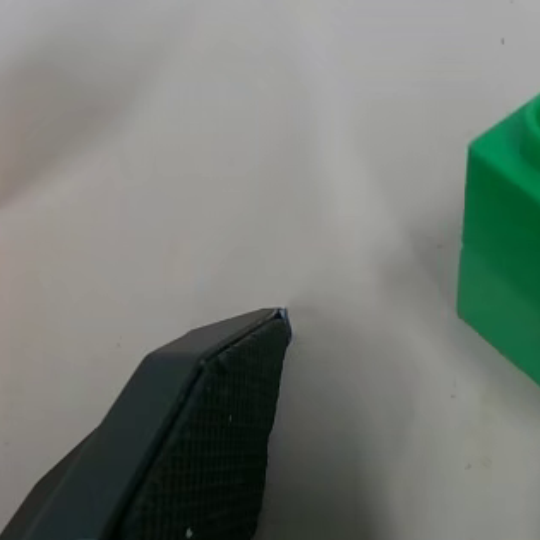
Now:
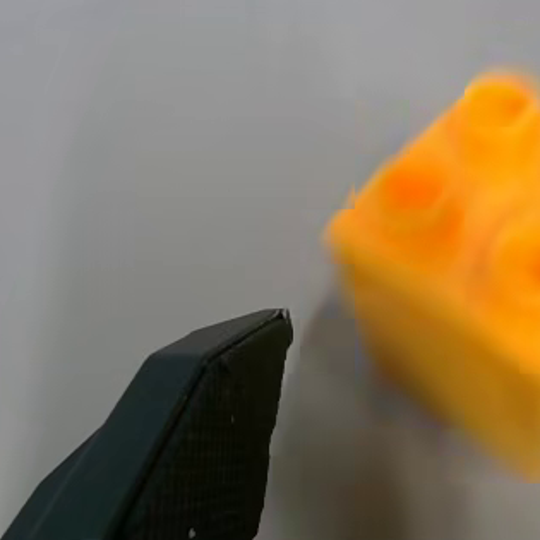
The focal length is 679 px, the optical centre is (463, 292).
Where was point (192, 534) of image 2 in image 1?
on the gripper
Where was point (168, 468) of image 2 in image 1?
on the gripper
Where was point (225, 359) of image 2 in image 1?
on the gripper
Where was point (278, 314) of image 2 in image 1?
on the gripper
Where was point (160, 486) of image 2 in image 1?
on the gripper
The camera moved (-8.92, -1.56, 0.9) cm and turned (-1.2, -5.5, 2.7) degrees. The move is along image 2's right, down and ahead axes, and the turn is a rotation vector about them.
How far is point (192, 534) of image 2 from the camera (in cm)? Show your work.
In image 1: it moves with the camera, so can't triangulate
Depth by eye ≈ 6.6 cm
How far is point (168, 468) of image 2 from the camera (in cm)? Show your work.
In image 1: it moves with the camera, so can't triangulate
Depth by eye ≈ 6.2 cm
